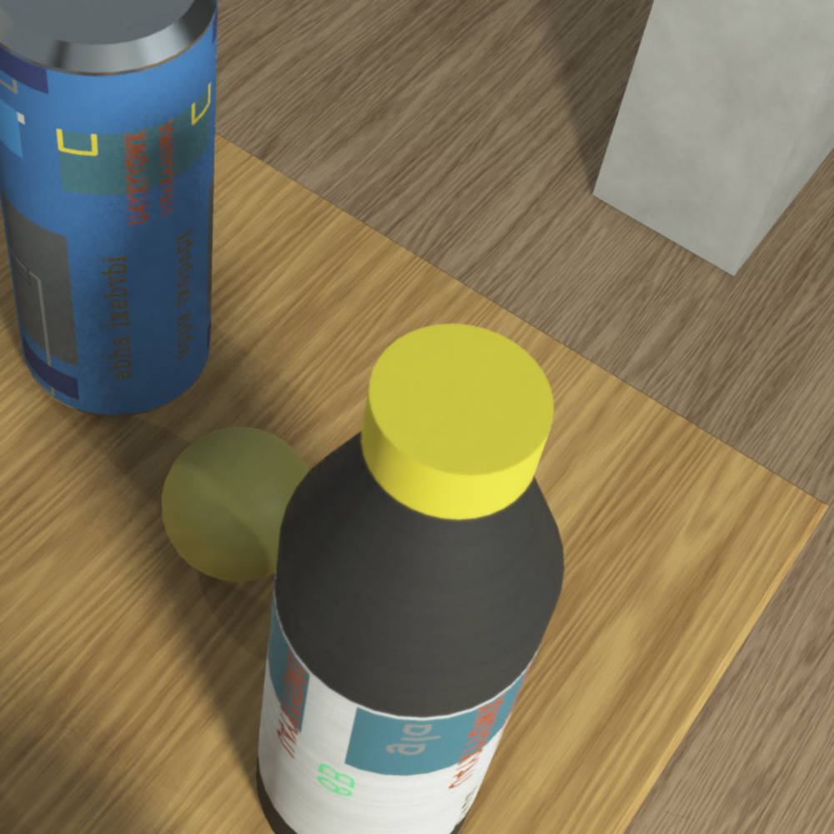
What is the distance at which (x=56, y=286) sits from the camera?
372 mm

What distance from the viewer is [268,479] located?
369mm

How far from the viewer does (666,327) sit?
1.479 m

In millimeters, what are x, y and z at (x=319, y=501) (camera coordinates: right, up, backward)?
(-17, -15, -265)

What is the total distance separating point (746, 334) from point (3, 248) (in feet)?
3.712

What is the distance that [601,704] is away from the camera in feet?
1.272

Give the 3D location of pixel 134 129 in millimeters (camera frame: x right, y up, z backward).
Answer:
(-62, 63, -329)

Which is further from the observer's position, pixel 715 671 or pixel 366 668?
pixel 715 671

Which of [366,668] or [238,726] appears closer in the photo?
[366,668]

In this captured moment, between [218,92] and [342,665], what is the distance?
1.391m

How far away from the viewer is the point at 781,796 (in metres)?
1.206

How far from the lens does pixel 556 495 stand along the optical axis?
1.389 feet

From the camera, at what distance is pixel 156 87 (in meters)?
0.322

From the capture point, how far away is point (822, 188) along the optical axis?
1.622 metres

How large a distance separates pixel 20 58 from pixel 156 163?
0.040 m

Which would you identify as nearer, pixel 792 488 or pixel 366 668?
pixel 366 668

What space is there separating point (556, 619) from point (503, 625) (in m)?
0.141
